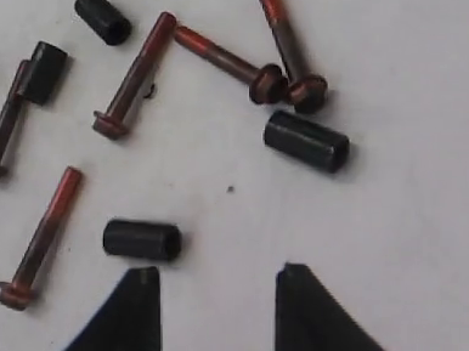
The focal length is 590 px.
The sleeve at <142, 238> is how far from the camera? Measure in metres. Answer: 0.287 m.
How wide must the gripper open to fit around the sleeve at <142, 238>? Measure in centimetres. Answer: 1.9 cm.
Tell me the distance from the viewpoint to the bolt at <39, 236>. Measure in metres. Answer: 0.322 m.
